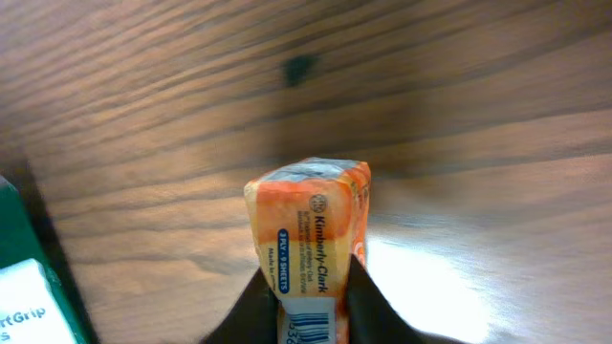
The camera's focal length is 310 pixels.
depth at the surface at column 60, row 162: 6.0 in
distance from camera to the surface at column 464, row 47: 4.3 in
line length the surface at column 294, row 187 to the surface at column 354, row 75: 2.6 in
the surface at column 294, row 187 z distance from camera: 2.7 in
